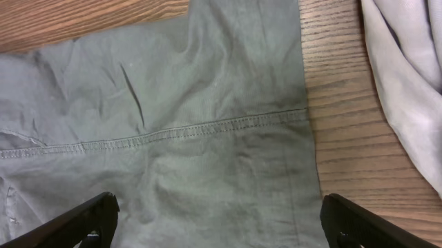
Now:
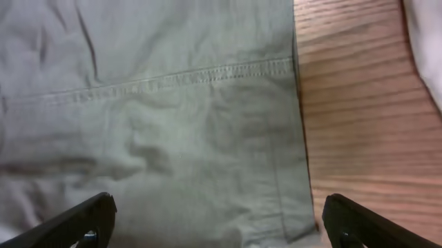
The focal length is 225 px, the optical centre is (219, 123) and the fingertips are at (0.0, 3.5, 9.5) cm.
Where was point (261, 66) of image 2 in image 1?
[280, 116]
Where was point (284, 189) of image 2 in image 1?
[302, 228]
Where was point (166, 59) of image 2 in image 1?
[193, 111]
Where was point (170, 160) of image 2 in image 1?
[193, 203]
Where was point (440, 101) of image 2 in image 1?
[406, 146]
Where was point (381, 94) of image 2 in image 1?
[359, 138]
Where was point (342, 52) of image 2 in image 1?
[324, 101]
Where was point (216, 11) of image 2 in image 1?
[239, 71]
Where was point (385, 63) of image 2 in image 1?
[360, 112]
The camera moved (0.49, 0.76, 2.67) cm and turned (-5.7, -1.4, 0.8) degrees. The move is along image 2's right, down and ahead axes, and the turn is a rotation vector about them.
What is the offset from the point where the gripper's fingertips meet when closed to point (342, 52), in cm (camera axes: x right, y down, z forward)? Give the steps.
Match in image 1: (324, 101)
Lens distortion: small, but the parallax is too slight for a reliable depth
Estimated depth ≈ 16.1 cm
Right of the camera ≈ 8.9 cm
Down from the camera ≈ -5.2 cm
Offset = (right, down, depth) − fingertips = (8.9, -5.2, 16.1) − (0.0, 3.5, 9.5) = (8.9, -8.7, 6.6) cm
Between the fingers? no
